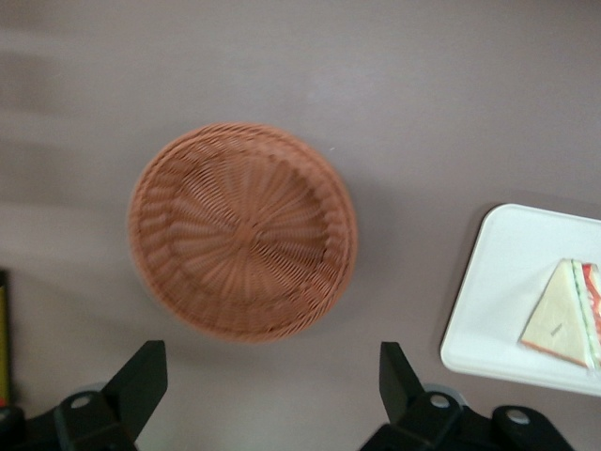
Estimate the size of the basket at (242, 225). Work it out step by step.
Actual span ~ 29.2 cm
Edge pixels: (129, 232), (356, 232)
Span in the image = 356 - 129 = 227 px
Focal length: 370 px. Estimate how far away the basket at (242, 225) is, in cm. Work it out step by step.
Distance = focal length * actual span / span in the image = 370 * 29.2 / 227 = 47.6 cm
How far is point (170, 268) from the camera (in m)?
0.509
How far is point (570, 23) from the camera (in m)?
0.437
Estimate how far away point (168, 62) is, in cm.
46.2
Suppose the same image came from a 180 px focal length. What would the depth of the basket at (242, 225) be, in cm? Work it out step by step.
Distance = focal length * actual span / span in the image = 180 * 29.2 / 227 = 23.2 cm
